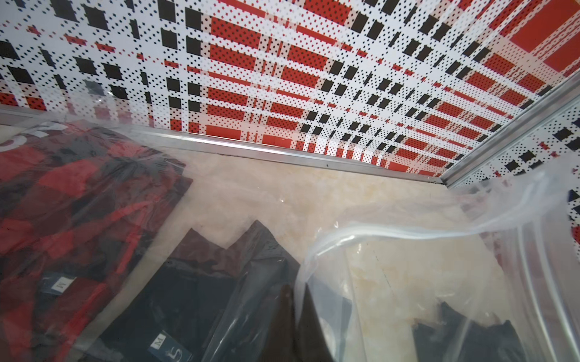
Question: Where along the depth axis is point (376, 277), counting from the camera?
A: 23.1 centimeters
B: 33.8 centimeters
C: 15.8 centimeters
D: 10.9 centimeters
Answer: B

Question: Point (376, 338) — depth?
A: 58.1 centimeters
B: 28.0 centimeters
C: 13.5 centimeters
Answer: B

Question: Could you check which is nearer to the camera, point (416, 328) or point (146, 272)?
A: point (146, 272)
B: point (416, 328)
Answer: A

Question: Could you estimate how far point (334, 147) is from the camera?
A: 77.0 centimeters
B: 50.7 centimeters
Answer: B

